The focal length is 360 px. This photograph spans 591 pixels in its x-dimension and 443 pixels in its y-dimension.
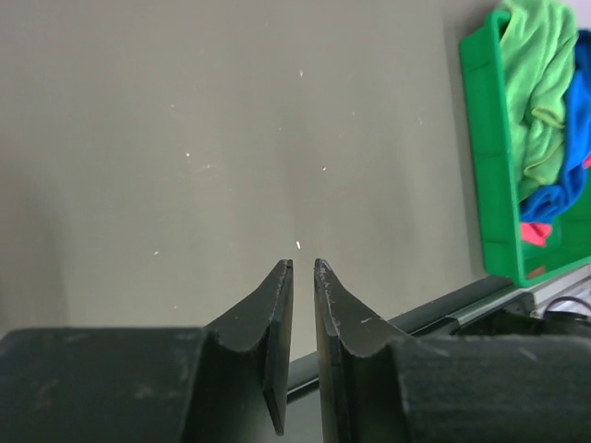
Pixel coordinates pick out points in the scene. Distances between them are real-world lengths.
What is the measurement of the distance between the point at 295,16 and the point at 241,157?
172 millimetres

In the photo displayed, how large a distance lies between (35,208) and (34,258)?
0.127 ft

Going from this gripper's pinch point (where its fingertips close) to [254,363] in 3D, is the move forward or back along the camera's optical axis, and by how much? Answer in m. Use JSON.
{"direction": "back", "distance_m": 0.100}

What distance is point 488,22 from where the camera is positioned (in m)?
0.472

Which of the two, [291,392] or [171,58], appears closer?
[171,58]

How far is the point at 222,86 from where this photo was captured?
13.65 inches

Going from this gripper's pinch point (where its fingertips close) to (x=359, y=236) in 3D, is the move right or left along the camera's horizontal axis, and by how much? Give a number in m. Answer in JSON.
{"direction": "right", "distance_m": 0.069}

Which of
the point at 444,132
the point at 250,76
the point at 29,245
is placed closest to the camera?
the point at 29,245

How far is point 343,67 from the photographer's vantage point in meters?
0.418

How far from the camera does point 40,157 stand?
275mm

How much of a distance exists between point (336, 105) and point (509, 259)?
1.046ft

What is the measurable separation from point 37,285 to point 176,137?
0.162 metres

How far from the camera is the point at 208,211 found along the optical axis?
0.339 m

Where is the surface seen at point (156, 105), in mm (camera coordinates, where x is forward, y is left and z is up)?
(317, 127, 103)

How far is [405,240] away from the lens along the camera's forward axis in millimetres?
460

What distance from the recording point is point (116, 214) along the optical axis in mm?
300

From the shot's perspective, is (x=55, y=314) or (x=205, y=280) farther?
(x=205, y=280)

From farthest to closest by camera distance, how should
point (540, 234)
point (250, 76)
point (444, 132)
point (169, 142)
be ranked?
point (540, 234) > point (444, 132) > point (250, 76) > point (169, 142)

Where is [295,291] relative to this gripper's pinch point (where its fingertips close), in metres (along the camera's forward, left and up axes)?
(0.234, 0.005, -0.054)

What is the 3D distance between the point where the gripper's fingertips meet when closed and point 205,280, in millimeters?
210

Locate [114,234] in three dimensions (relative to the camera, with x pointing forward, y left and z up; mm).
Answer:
(299, 155, -11)

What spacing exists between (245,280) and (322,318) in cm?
27.4

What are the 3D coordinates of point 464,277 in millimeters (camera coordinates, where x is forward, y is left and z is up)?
(514, -235, -79)

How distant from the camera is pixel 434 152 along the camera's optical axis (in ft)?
1.603

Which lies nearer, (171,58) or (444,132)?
(171,58)

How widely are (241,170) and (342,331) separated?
0.969ft

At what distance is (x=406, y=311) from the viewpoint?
1.510 ft
